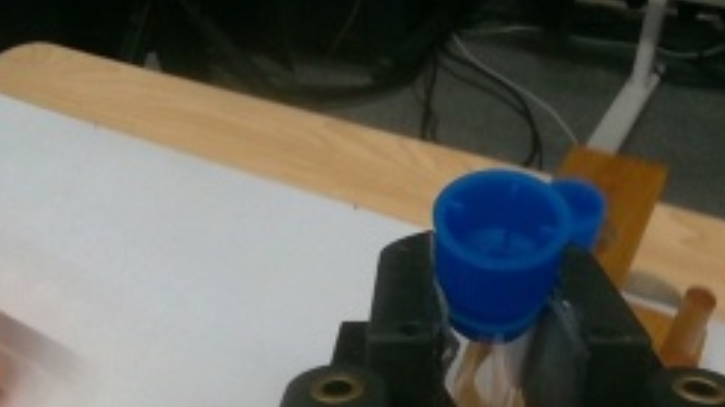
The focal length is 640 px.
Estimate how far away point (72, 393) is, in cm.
26.5
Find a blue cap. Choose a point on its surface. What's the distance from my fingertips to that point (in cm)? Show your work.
Where the fingertips would meet: at (467, 292), depth ≈ 11.2 cm
Blue cap: at (502, 213), depth ≈ 8.0 cm
Forward = object depth - fingertip depth = 8.0 - 11.2 = -3.2 cm
Right of the fingertips ≈ 0.2 cm
Down from the fingertips ≈ -1.2 cm
Total distance = √(forward² + right² + down²) = √((-3.2)² + 0.2² + (-1.2)²) = 3.4 cm
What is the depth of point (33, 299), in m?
0.306
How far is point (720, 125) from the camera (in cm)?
150.7
